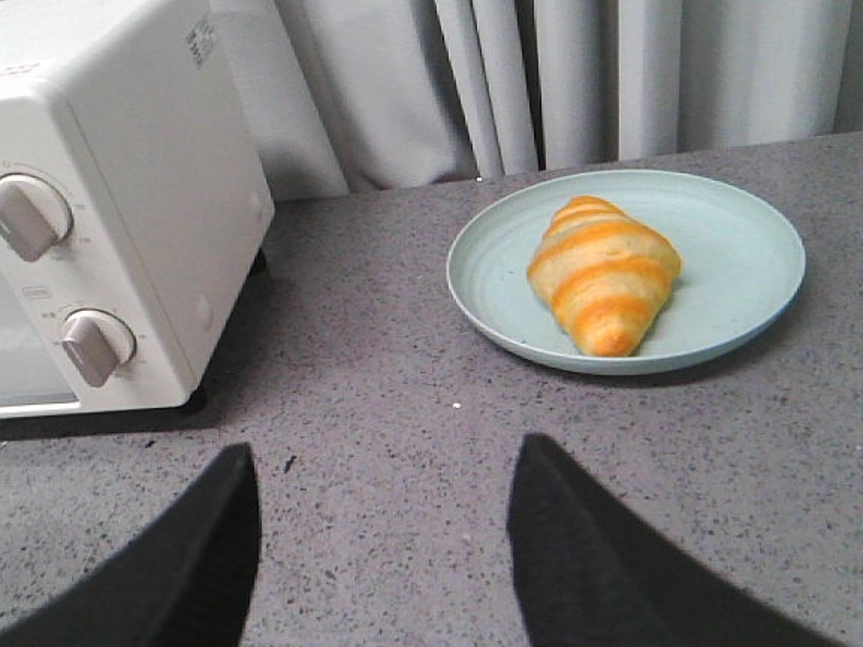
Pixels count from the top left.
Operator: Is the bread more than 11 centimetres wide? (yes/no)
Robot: No
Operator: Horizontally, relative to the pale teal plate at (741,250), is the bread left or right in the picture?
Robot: Left
